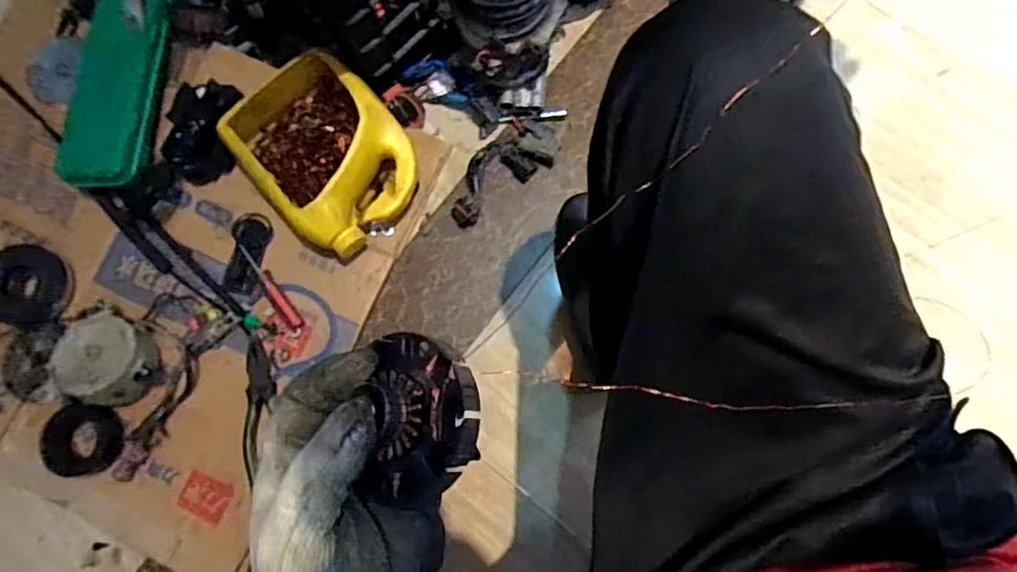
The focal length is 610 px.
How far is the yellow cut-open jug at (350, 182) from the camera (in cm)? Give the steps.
Opposite edges: (270, 79), (390, 224)
Actual size ≈ 24.4 cm
Size in the image = √((390 - 270)² + (224 - 79)²) = 188 px
Depth = focal length × actual size / size in the image = 610 × 24.4 / 188 = 79.2 cm
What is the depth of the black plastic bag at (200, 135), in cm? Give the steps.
Opposite edges: (201, 83), (201, 185)
Actual size ≈ 13.6 cm
Size in the image = 185 - 83 = 102 px
Depth = focal length × actual size / size in the image = 610 × 13.6 / 102 = 81.3 cm
